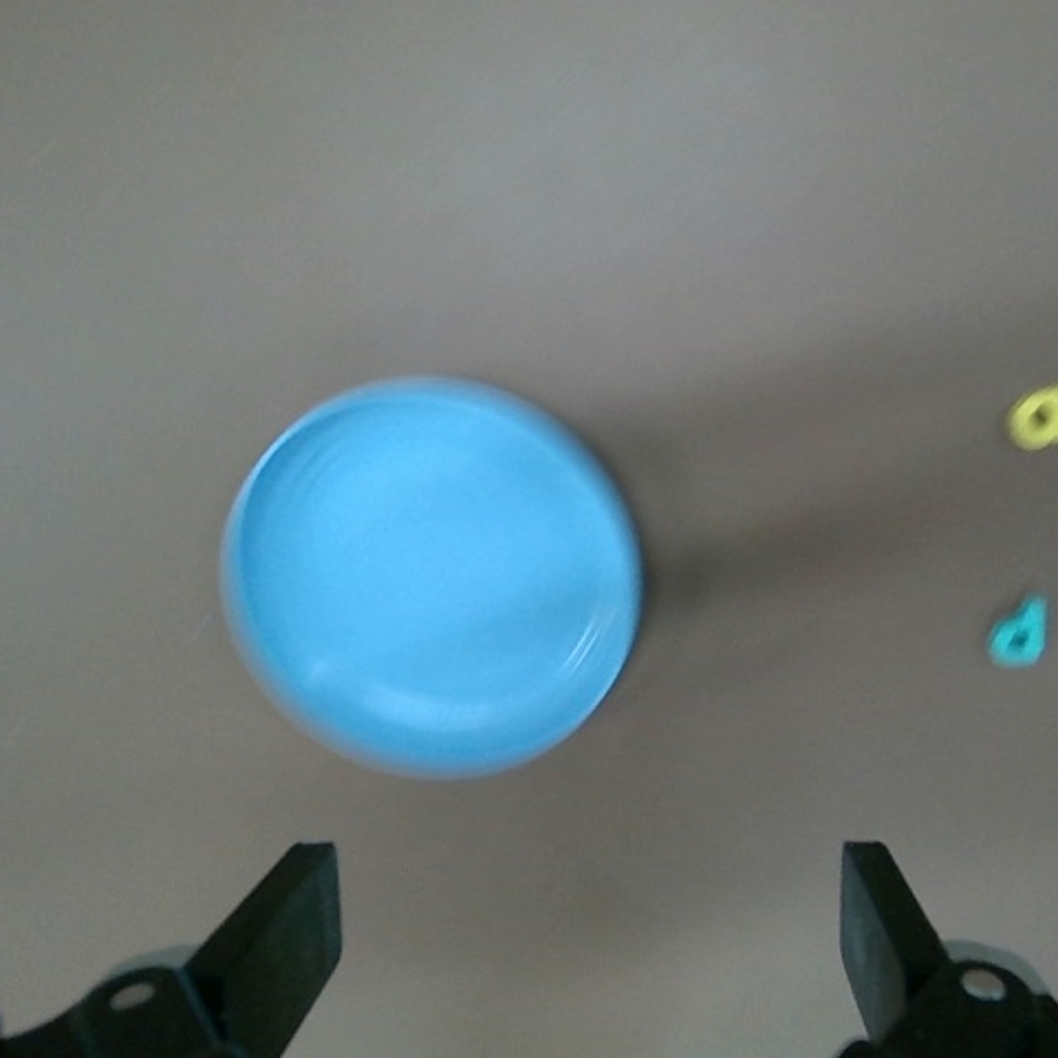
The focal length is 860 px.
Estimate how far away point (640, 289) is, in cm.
39.3
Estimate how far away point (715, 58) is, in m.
0.36
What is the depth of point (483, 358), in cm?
40.2
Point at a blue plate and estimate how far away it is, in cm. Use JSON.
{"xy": [430, 549], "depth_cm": 42.3}
